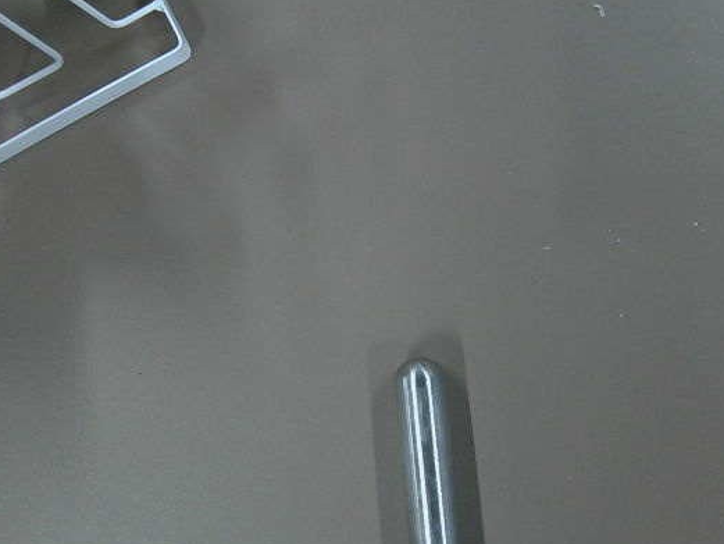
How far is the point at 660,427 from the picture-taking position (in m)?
0.31

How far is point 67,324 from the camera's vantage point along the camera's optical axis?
0.33 metres

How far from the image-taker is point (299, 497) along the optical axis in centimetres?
32.4

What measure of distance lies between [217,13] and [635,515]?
327 millimetres

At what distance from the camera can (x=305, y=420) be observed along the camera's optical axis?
0.33 m

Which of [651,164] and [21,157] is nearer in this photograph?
[651,164]

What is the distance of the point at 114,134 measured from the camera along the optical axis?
1.100ft

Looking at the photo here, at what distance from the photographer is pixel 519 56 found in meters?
0.32

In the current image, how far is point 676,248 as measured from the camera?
12.39 inches

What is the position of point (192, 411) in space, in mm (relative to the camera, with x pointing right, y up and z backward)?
(-85, -69, -328)

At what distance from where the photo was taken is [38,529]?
33.1 cm

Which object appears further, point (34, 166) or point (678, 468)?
point (34, 166)

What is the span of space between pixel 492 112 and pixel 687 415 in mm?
178

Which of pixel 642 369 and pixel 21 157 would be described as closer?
pixel 642 369

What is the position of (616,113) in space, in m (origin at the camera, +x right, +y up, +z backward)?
(0.128, 0.080, -0.318)

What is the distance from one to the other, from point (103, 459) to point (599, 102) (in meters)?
0.31

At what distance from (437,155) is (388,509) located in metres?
0.18

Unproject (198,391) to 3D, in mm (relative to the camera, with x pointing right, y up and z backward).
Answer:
(-82, -60, -329)

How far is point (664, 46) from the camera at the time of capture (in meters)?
0.32

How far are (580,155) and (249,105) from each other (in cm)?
16.9

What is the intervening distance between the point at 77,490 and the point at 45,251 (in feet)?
0.40
